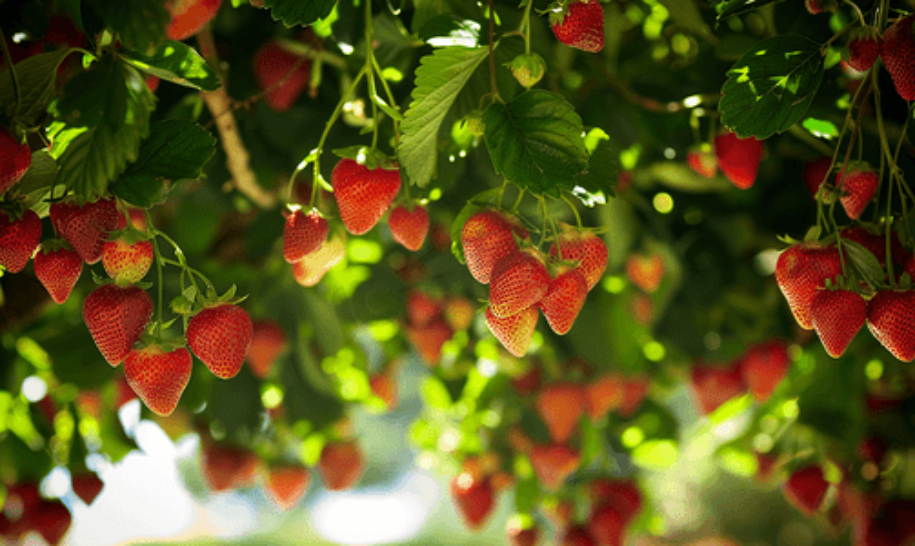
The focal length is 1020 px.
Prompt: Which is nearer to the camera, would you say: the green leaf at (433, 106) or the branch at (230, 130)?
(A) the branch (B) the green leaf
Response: B

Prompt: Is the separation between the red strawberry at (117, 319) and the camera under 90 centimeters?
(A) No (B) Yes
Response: B

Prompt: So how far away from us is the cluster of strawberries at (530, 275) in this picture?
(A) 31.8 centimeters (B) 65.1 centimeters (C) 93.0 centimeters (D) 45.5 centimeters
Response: D

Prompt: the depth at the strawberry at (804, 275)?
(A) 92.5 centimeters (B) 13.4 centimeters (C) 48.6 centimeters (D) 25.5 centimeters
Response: C

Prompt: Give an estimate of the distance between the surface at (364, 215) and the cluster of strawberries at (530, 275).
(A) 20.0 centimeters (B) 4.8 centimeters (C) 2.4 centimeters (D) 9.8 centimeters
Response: D

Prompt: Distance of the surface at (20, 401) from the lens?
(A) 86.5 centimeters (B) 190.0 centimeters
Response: A

